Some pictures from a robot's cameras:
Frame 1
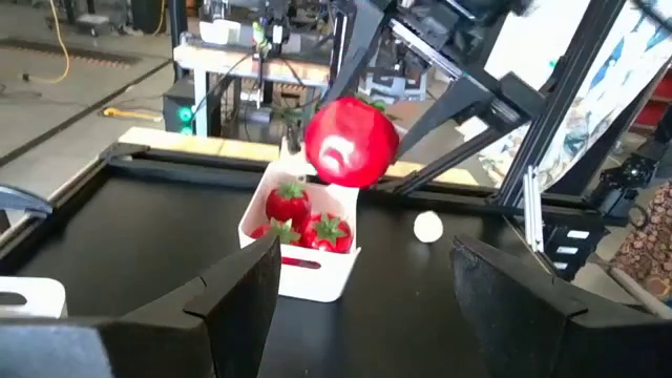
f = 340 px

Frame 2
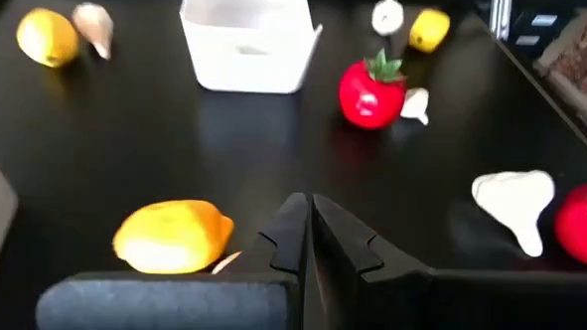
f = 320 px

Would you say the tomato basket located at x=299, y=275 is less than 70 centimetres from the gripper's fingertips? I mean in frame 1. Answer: yes
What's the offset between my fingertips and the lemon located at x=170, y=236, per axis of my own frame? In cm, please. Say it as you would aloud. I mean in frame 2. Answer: eight centimetres to the left; seven centimetres down; eight centimetres forward
